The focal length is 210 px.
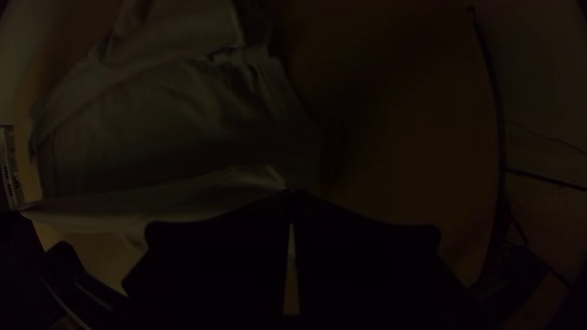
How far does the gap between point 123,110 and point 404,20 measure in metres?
0.339

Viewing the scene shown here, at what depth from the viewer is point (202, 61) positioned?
0.600 feet

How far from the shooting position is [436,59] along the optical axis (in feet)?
0.619

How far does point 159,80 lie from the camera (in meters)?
0.183

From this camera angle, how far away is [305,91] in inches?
7.44

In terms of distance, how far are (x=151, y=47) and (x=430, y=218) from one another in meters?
0.368

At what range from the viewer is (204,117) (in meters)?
0.188

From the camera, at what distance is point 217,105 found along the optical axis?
0.613 feet

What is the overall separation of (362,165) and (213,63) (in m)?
0.175

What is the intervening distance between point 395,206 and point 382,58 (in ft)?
0.513

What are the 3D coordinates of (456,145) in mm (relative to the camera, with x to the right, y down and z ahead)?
(198, 8, 197)

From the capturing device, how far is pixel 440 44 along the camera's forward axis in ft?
0.614

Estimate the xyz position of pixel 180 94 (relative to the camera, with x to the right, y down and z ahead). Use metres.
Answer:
(-0.112, -0.045, 0.185)

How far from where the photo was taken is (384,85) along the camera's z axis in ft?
0.623

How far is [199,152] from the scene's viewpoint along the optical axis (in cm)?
19.1

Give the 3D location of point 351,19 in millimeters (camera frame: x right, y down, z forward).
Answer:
(61, -122, 184)

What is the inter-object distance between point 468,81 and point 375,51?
0.144m

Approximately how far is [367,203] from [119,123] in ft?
0.965
